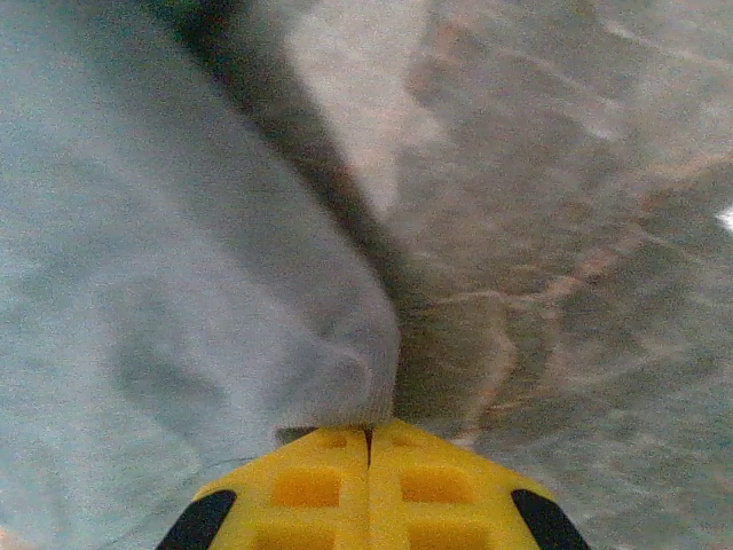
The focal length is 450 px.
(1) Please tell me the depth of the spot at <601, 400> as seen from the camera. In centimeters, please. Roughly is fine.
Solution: 8 cm
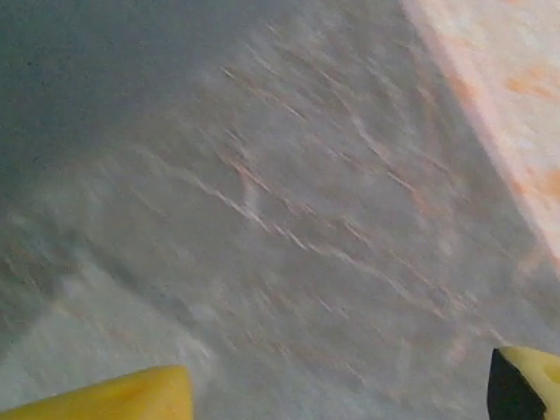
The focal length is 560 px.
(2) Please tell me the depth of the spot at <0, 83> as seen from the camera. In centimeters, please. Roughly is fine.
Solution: 12 cm
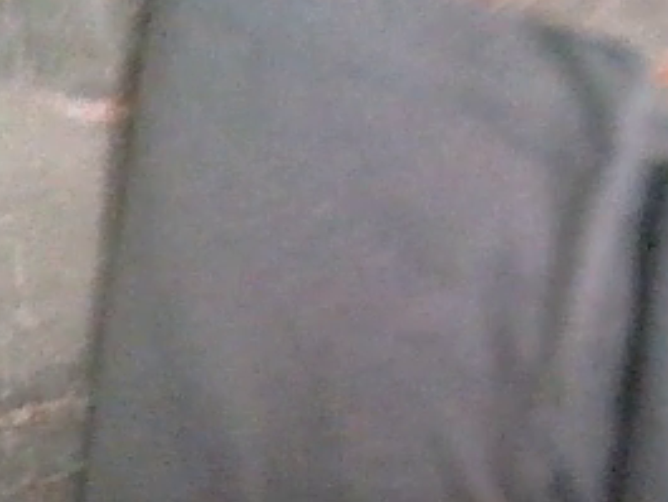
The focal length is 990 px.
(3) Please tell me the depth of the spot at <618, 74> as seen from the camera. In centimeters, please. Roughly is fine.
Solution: 24 cm
